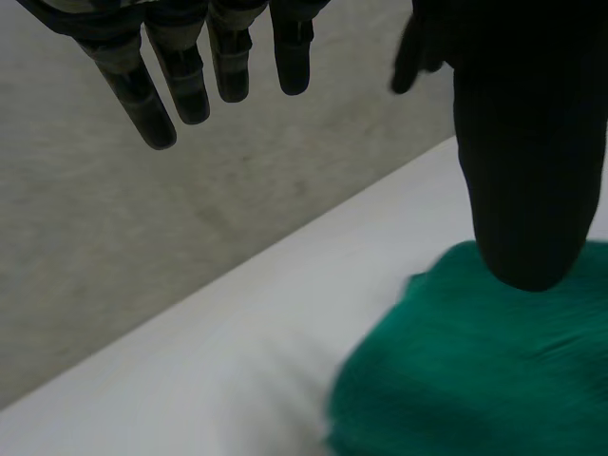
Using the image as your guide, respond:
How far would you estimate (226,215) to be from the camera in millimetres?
678

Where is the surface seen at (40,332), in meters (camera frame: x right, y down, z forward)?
(-0.404, 0.156, 0.564)

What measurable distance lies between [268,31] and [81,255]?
1.665 feet

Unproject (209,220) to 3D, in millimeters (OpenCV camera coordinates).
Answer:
(-170, -18, 666)

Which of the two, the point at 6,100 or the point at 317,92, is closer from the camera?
the point at 6,100

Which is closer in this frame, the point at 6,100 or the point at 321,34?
the point at 6,100

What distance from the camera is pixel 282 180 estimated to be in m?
0.721

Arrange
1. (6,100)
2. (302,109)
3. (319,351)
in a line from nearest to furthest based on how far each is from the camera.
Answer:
1. (319,351)
2. (6,100)
3. (302,109)

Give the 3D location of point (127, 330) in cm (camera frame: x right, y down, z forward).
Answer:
(-29.4, 16.5, 61.6)

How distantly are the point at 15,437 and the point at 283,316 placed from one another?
356 mm

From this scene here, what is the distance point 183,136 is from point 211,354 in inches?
14.96

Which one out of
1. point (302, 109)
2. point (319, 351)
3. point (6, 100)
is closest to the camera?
point (319, 351)

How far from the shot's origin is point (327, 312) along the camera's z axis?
0.420 metres

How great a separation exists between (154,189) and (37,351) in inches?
11.99

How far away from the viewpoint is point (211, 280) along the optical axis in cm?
67.1

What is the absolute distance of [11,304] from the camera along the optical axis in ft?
1.791

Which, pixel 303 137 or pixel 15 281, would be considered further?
pixel 303 137

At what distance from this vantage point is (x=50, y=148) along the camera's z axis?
0.554 meters

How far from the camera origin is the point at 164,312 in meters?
0.634

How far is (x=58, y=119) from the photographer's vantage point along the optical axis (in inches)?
21.87

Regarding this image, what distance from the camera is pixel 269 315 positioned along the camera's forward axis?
46.0cm

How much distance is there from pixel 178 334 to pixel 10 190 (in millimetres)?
322

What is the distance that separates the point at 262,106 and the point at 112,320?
0.454 m
